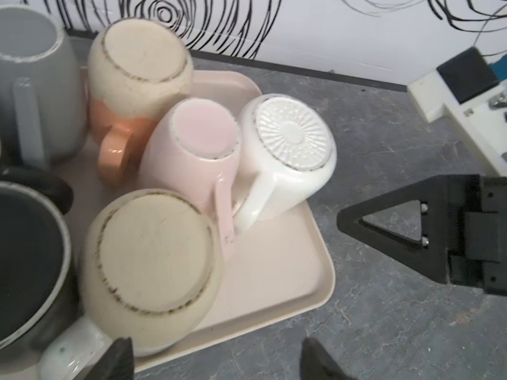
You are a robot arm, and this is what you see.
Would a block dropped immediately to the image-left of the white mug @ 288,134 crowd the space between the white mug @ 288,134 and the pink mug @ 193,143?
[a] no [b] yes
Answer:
b
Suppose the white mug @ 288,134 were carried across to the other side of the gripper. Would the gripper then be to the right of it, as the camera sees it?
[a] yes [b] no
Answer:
a
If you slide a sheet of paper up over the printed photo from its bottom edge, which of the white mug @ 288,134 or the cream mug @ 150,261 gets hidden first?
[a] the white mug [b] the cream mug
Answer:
b
